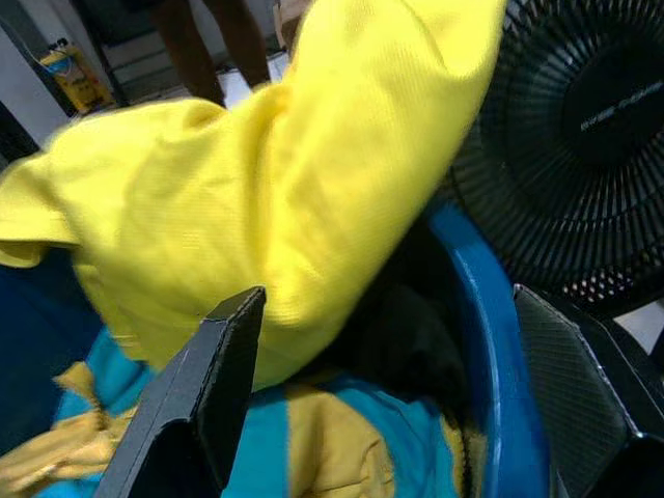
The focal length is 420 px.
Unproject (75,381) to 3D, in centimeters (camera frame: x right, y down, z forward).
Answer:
(-17.6, 8.7, 28.6)

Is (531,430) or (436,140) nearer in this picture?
(531,430)

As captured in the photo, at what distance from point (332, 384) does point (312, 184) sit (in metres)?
0.116

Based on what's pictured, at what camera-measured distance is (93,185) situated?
0.710ft

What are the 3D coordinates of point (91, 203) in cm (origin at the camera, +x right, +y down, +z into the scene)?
(-12.3, -2.5, 21.4)

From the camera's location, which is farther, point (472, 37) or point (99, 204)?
point (99, 204)

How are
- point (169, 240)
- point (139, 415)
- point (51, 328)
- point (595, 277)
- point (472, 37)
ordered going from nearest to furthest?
point (139, 415) → point (472, 37) → point (169, 240) → point (51, 328) → point (595, 277)

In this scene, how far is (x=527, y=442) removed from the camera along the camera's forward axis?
0.110m

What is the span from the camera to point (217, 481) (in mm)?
77

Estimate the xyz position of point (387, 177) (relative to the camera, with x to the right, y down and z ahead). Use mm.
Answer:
(20, -29, 165)

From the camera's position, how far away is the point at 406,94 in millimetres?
161

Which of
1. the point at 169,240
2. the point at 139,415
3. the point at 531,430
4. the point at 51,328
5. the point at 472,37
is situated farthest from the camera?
the point at 51,328

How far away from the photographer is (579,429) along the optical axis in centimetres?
7.7

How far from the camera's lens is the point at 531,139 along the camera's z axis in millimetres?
327

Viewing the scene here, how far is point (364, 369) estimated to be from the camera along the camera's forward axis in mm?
233

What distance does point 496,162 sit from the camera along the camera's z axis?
329 mm

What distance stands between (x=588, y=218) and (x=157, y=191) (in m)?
0.343

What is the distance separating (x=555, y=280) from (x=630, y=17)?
0.672 feet

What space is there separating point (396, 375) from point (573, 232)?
241mm

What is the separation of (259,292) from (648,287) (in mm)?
387

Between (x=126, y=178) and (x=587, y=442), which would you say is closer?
(x=587, y=442)

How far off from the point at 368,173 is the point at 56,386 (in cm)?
26.5

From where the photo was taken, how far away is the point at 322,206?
0.176 metres
